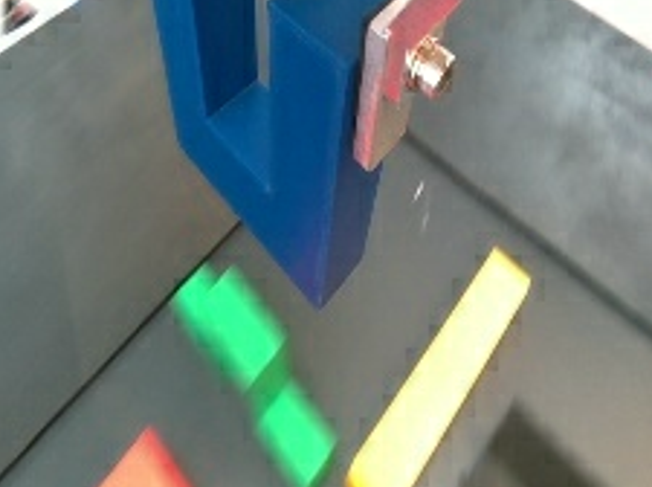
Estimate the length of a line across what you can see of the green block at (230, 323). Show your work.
Real size ≈ 10.5 cm
Edge pixels: (198, 282), (280, 387)
Size in pixels = √((280 - 198)² + (387 - 282)²) = 133 px
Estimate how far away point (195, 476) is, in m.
0.358
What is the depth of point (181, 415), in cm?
38.1
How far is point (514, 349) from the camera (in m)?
0.407
